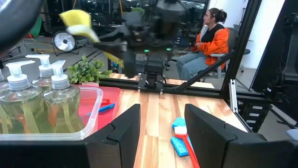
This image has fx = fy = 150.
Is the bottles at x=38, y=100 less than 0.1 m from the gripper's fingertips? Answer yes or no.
no
